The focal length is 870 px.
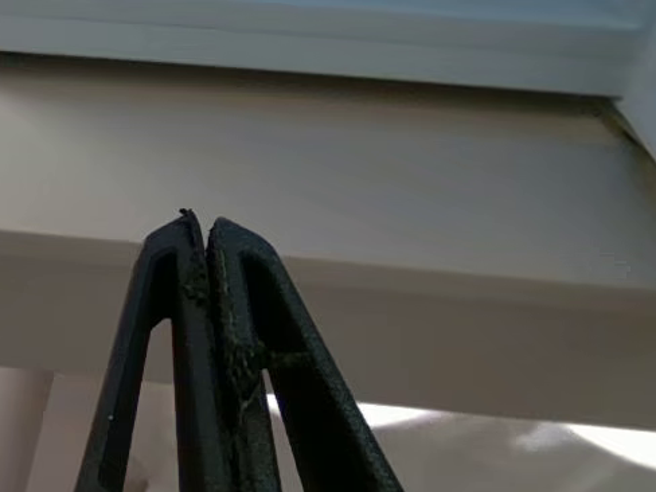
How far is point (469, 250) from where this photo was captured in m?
0.407

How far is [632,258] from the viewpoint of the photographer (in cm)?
42.2

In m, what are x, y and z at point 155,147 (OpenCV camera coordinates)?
(-0.085, -0.049, 0.427)

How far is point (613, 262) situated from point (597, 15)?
138mm

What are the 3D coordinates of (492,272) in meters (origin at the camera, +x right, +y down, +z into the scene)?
(0.067, 0.012, 0.400)

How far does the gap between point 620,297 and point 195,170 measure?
19.5cm

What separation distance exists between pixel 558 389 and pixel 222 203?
0.188 metres

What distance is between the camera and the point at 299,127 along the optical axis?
1.500ft

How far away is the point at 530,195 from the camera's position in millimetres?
445

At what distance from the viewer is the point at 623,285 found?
407 mm

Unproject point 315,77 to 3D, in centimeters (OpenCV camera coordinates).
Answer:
(-1.0, -9.2, 49.6)

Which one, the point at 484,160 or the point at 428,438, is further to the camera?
the point at 428,438

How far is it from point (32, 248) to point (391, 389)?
0.624 ft

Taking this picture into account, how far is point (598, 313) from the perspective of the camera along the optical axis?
0.417 meters

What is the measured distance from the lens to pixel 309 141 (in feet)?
1.476

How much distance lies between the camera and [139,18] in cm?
44.9

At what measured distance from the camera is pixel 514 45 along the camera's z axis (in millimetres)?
479

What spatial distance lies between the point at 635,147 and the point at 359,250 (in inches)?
6.91

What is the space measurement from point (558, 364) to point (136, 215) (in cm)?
20.9

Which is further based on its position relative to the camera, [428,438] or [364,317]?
[428,438]
